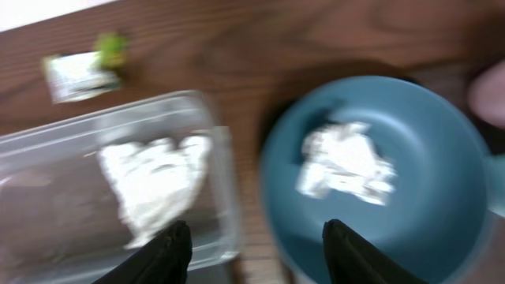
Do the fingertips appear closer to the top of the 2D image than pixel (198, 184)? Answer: No.
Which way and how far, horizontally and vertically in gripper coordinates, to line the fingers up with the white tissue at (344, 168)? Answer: Shift 8.5 centimetres to the right and 5.6 centimetres down.
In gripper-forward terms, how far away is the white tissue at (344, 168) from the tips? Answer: 13.6 centimetres.
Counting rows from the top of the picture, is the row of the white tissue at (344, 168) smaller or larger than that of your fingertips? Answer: The row number is smaller for the white tissue at (344, 168).
